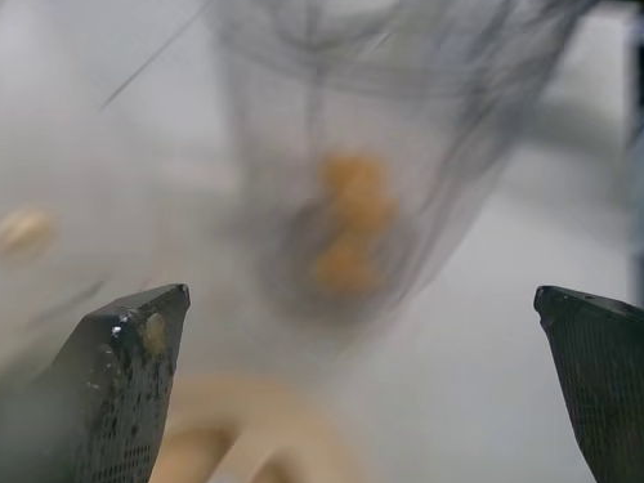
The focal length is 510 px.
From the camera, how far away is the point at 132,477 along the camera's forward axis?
0.227 feet

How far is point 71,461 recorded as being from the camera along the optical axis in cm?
5.3

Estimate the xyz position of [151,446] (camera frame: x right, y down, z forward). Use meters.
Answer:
(-0.027, 0.032, 0.077)

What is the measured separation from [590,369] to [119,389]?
0.072 m

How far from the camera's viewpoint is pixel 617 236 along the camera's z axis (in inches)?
13.44

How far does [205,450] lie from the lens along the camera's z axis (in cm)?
21.1

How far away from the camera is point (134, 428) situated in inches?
2.74

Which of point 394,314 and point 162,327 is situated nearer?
point 162,327

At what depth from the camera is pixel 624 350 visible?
7.3 centimetres

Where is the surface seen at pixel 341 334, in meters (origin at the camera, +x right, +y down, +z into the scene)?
(0.011, 0.051, 0.274)

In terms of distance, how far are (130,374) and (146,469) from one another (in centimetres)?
1.8

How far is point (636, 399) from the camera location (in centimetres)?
7.0

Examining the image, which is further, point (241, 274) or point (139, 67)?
point (139, 67)

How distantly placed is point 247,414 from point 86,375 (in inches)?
6.88

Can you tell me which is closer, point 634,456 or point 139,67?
point 634,456

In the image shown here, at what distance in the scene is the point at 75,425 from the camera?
5.4 cm

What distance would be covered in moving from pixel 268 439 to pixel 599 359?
0.165 m

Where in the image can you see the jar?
[354, 119]
